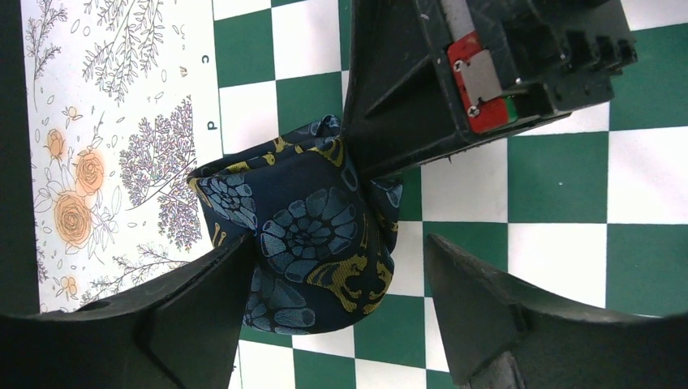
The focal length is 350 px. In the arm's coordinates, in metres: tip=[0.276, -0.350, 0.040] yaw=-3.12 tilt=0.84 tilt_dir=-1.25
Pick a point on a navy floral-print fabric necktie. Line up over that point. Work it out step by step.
Navy floral-print fabric necktie: at (282, 190)
Spot straight below the gripper: (340, 242)
Error right in the image: about -0.010 m
Error up in the image: about 0.024 m
Image right, in the arm's axes = (cos(yaw), sin(yaw)) = (cos(-3.12), sin(-3.12)) = (-1.000, -0.022)
Image up, in the arm's axes = (-sin(yaw), cos(yaw)) = (0.022, -1.000)
Move = error right * image right + error up * image up = -0.010 * (-1.000, -0.022) + 0.024 * (0.022, -1.000) = (0.011, -0.024) m
Target = tip + move = (0.276, -0.350) + (0.011, -0.024) = (0.287, -0.374) m
Length of the move = sqrt(0.011^2 + (-0.024)^2) = 0.026 m
Already lined up (within 0.02 m)? 0.026 >= 0.02, so no
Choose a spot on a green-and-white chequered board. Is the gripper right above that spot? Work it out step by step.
Green-and-white chequered board: at (560, 202)
Spot straight below the gripper: (340, 242)
Error right in the image: about 0.088 m
Error up in the image: about 0.018 m
Image right, in the arm's axes = (cos(yaw), sin(yaw)) = (cos(-3.12), sin(-3.12)) = (-1.000, -0.022)
Image up, in the arm's axes = (-sin(yaw), cos(yaw)) = (0.022, -1.000)
Move = error right * image right + error up * image up = 0.088 * (-1.000, -0.022) + 0.018 * (0.022, -1.000) = (-0.088, -0.020) m
Target = tip + move = (0.276, -0.350) + (-0.088, -0.020) = (0.188, -0.370) m
Length of the move = sqrt((-0.088)^2 + (-0.020)^2) = 0.090 m
Lined up (within 0.02 m)? 0.090 >= 0.02, so no
